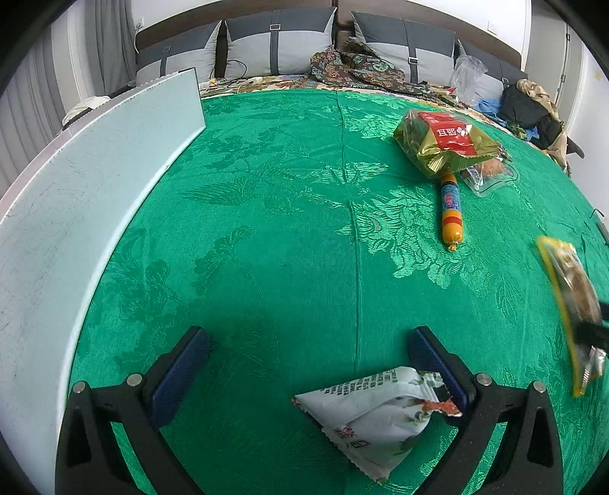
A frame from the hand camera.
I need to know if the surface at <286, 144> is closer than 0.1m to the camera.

no

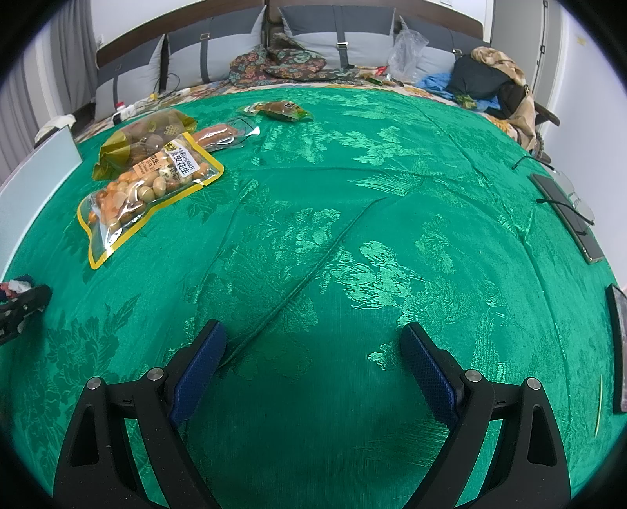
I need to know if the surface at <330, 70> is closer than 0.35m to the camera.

no

